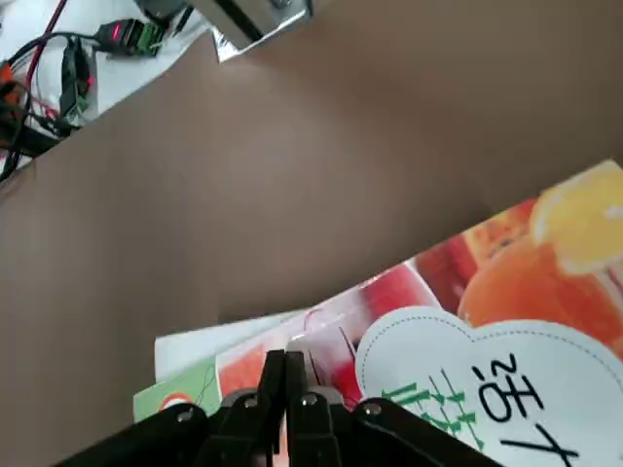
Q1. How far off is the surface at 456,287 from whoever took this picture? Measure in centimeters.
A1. 14.3 centimeters.

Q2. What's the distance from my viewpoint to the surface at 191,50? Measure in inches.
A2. 12.6 inches.

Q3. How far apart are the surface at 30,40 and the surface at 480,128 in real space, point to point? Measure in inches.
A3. 21.9 inches.

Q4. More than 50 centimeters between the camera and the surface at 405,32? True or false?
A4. False.

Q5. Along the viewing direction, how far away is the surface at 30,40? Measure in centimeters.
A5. 47.4 centimeters.

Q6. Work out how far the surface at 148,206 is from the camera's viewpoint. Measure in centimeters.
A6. 30.5 centimeters.

